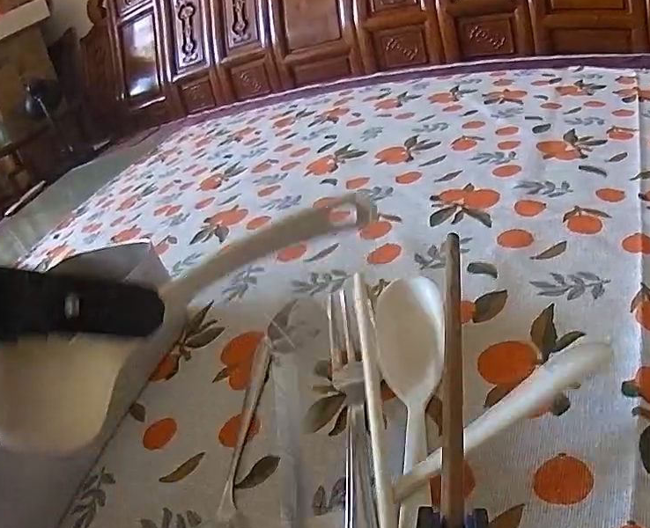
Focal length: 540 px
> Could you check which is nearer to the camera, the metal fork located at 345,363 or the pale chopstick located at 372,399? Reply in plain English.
Between the metal fork located at 345,363 and the pale chopstick located at 372,399, the one closer to the camera is the pale chopstick.
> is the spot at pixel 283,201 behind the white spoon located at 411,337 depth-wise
Yes
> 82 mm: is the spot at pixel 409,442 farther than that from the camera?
Yes
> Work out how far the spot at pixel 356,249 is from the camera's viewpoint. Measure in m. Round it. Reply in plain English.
The spot at pixel 356,249 sits 0.34 m from the camera.
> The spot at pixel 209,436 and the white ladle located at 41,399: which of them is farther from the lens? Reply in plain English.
Of the spot at pixel 209,436 and the white ladle located at 41,399, the more remote from the camera is the spot at pixel 209,436.
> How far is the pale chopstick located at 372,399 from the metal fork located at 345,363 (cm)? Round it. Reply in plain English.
Taking depth into account, the pale chopstick located at 372,399 and the metal fork located at 345,363 are 4 cm apart.
